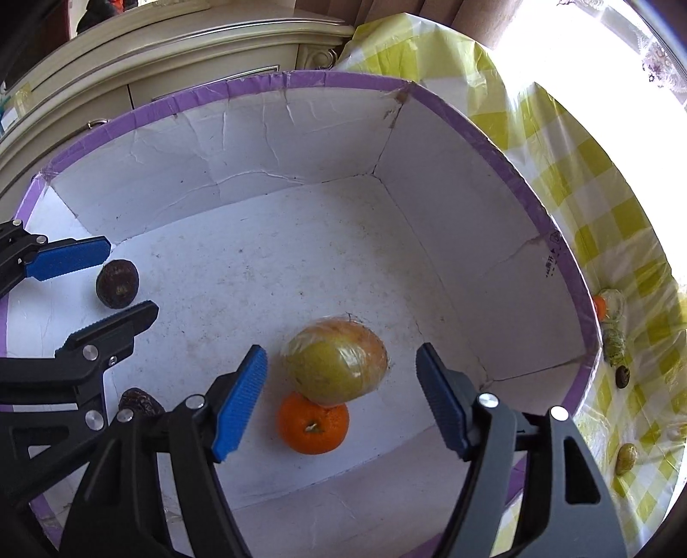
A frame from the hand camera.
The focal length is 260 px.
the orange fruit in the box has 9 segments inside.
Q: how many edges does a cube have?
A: a cube has 12 edges.
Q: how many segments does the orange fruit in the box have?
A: 9 segments
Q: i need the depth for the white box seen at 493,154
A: 14.7 cm
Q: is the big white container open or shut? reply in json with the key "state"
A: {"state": "open"}
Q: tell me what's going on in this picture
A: a black gripper with blue pads reaches into a white box with purple edging that holds an orange, a plastic-wrapped fruit and a couple of dark wrinkly items, with a checked tablecloth beside it.
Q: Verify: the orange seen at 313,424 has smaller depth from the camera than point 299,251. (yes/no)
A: yes
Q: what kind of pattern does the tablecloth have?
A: yellow and white checks
